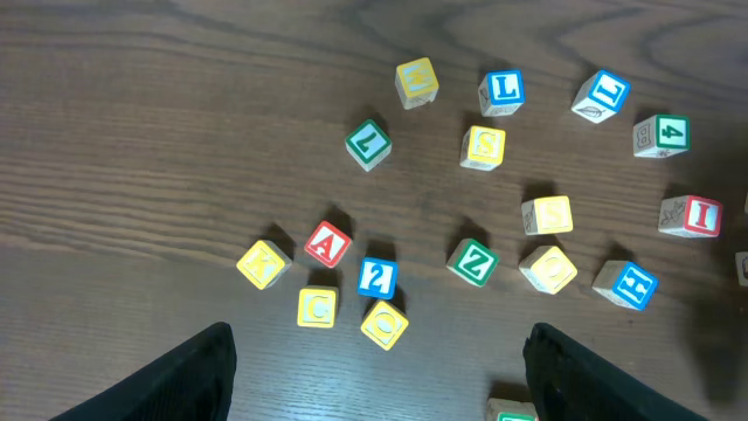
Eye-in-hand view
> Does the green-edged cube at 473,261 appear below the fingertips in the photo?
No.
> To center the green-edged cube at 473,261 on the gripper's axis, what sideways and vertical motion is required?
Aligning the claw with the green-edged cube at 473,261 in gripper coordinates takes 8.1 cm to the right and 10.4 cm down.
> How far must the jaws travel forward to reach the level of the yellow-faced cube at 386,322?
Around 16.7 cm forward.
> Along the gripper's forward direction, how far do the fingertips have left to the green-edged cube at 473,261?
About 19.3 cm, forward only.
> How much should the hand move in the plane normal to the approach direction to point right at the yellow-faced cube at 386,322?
You'd move 0.8 cm to the right and 14.5 cm down.
